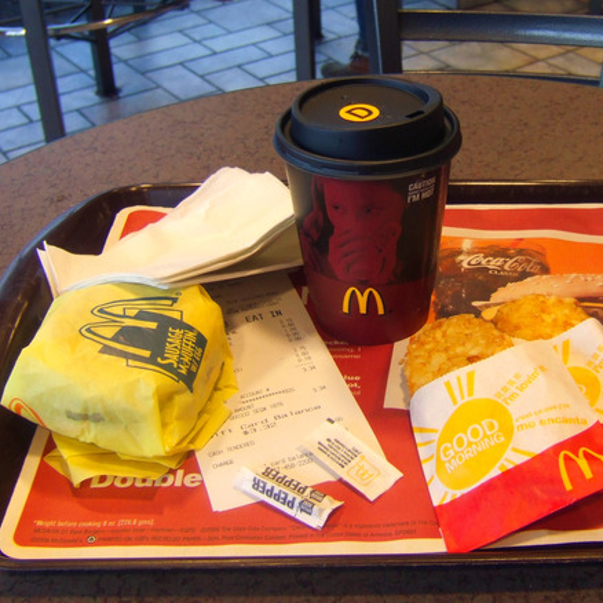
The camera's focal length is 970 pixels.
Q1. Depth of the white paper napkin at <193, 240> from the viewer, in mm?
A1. I'd say 519 mm.

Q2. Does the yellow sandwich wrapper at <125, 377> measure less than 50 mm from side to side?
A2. nope

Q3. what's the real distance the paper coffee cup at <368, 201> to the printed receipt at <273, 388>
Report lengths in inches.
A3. It comes to 4.3 in.

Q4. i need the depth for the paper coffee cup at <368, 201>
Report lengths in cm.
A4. Roughly 44.5 cm from the viewpoint.

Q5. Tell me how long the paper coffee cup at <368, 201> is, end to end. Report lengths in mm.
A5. around 125 mm

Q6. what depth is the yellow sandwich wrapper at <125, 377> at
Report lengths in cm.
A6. 42.5 cm from the camera.

